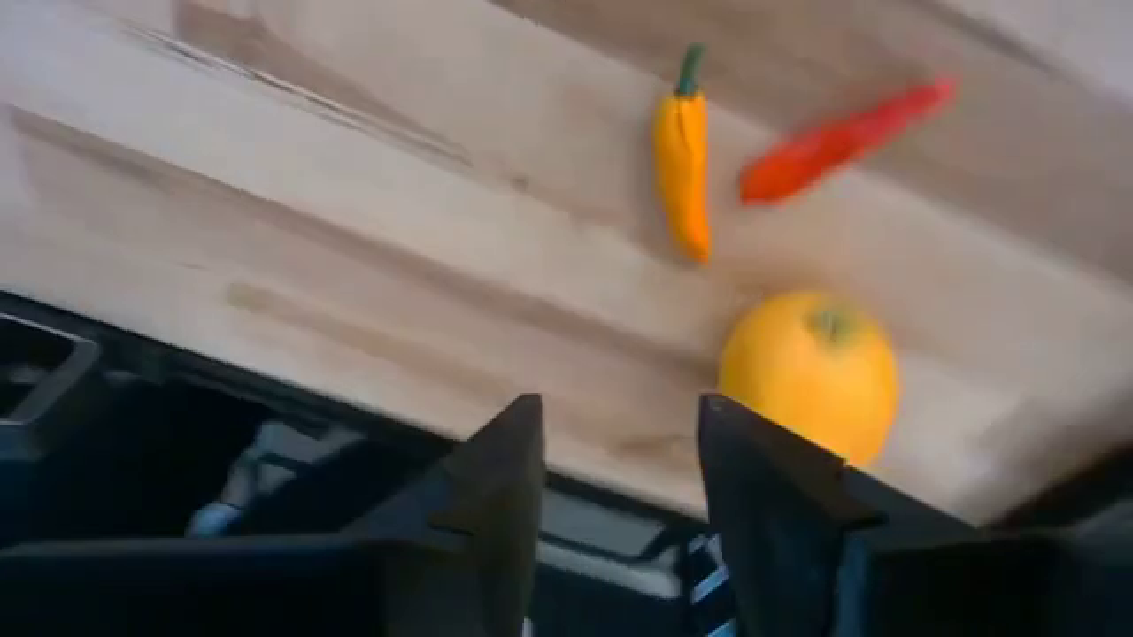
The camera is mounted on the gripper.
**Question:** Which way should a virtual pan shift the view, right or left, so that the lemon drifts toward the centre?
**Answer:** right

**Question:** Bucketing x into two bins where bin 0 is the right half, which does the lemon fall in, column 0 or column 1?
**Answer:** column 0

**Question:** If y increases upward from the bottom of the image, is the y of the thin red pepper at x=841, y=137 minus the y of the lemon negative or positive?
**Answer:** positive

